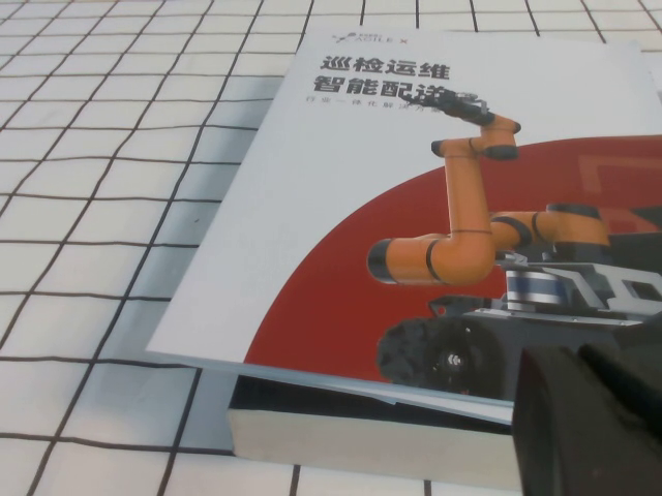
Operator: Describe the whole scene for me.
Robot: A white and red brochure with an orange robot arm and Chinese text on its cover lies on top of a thicker book with cream page edges. Both sit on a white surface with a black grid pattern. A dark, blurry object, likely part of the gripper, pokes in at the lower right.
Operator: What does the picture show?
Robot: A glossy brochure showing an orange robot arm, resting on a thicker book on a white surface with black grid lines.
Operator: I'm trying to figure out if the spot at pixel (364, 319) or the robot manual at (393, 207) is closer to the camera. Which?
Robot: The spot at pixel (364, 319).
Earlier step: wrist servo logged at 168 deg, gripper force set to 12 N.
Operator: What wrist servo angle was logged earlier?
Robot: 168 deg
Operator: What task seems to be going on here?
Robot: Possibly picking up or stacking books
